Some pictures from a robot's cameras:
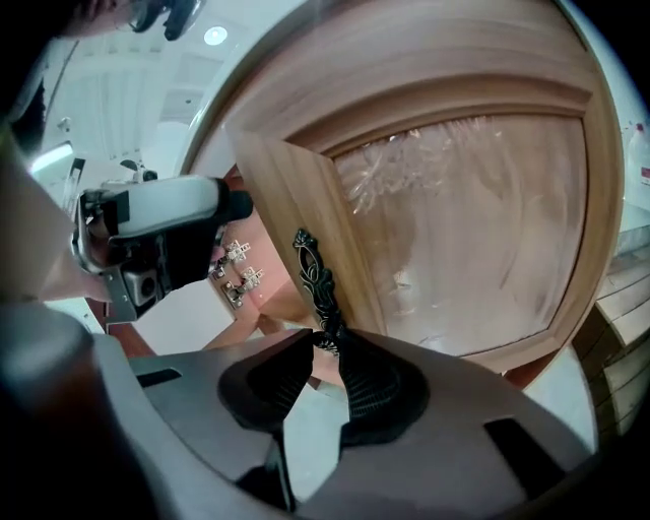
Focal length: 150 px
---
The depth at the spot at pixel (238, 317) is 294 millimeters.
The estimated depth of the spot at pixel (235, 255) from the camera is 312 millimeters.
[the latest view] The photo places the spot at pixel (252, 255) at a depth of 360 millimeters.
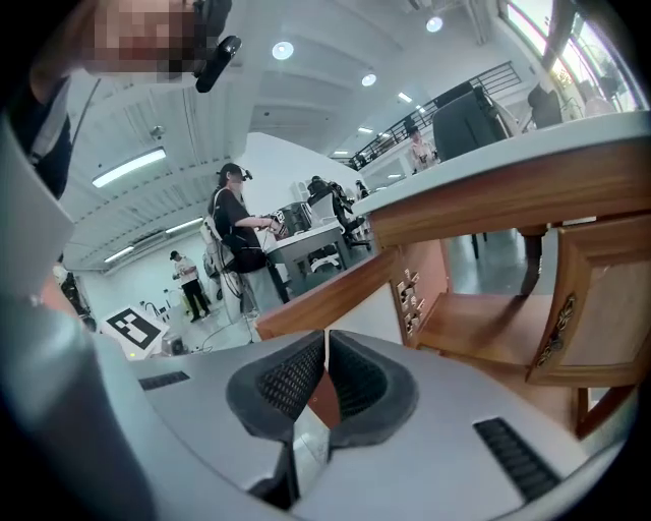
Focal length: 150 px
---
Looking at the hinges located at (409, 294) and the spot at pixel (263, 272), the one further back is the spot at pixel (263, 272).
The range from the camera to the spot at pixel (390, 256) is 265 millimeters.
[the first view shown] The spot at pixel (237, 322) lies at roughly 292 millimeters from the camera.
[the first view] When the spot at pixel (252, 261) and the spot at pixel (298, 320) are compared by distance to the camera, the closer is the spot at pixel (298, 320).
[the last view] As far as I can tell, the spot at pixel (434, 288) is 417 millimeters from the camera.
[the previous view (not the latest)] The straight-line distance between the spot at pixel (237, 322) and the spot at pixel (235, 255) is 149 millimeters.
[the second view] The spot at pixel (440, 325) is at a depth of 322 millimeters.
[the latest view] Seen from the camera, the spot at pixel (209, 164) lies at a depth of 2357 millimeters.
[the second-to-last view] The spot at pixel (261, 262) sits 381 millimeters from the camera.
